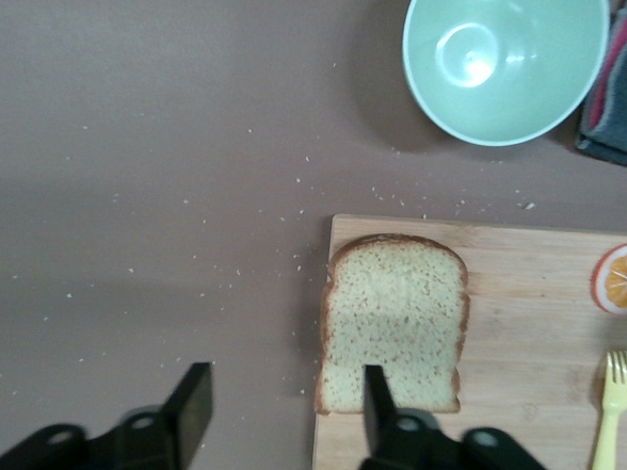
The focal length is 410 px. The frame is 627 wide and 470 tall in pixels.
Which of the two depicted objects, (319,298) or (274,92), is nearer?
(274,92)

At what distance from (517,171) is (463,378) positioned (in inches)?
6.76

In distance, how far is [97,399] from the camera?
0.349 metres

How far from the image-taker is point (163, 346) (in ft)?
1.111

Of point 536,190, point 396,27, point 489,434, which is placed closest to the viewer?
point 489,434

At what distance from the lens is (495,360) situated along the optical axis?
331mm

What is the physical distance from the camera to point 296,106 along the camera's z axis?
296 millimetres

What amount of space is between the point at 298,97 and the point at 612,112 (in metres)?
0.217

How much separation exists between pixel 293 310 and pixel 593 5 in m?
0.281

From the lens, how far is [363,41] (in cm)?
28.6

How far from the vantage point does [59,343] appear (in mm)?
337

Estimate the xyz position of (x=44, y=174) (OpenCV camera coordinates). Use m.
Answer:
(-0.199, -0.045, 0.304)

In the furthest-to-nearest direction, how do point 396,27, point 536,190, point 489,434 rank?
point 536,190, point 396,27, point 489,434

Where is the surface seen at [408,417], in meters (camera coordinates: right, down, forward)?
(0.027, 0.051, 0.115)

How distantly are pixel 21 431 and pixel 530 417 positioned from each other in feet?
1.429

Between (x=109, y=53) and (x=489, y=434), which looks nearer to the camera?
(x=489, y=434)

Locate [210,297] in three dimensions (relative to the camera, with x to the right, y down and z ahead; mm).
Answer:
(-82, 50, 329)

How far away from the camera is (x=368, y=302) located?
0.301 metres

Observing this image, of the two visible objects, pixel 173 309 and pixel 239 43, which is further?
pixel 173 309

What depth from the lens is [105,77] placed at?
0.949ft

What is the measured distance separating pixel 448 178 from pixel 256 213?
148 millimetres

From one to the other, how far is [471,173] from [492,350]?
0.143 m

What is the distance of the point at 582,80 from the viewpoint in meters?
0.246
